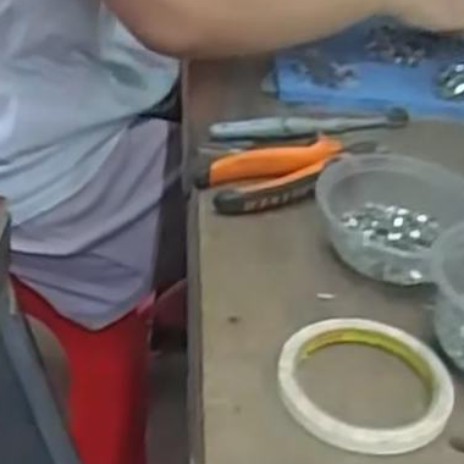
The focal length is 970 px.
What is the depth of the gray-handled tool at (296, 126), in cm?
76.9
